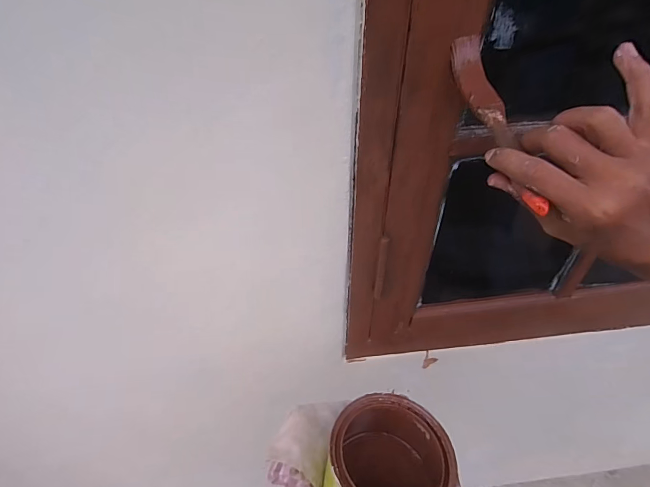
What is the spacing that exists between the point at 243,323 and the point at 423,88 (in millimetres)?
937

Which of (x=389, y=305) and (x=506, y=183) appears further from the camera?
(x=389, y=305)

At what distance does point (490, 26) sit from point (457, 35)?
0.04 metres

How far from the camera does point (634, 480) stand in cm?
126.8

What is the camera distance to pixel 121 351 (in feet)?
3.37

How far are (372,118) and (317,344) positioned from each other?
86.3cm

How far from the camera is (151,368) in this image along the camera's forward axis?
3.561ft

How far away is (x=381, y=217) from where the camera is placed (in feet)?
1.42

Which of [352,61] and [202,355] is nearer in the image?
[352,61]

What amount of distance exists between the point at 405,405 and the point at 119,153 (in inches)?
37.31

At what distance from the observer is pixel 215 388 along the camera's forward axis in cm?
111.6

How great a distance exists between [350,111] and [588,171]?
0.648 ft

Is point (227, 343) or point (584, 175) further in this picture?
point (227, 343)

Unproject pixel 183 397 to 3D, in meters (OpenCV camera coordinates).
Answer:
(-0.420, 0.458, 1.090)

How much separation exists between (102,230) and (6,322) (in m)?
0.29

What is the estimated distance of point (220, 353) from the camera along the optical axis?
3.644 feet

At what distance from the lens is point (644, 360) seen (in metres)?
0.85

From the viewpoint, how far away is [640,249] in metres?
0.25

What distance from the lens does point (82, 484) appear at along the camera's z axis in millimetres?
995

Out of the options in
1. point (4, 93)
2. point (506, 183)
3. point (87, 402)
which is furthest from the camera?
point (87, 402)

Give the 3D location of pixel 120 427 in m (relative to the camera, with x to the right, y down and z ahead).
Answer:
(-0.573, 0.517, 1.028)

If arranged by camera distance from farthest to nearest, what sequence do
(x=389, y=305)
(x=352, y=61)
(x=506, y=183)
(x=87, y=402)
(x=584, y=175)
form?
1. (x=87, y=402)
2. (x=389, y=305)
3. (x=352, y=61)
4. (x=506, y=183)
5. (x=584, y=175)

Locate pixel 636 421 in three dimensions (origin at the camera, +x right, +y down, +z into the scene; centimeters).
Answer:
(75.2, 43.1, 90.6)
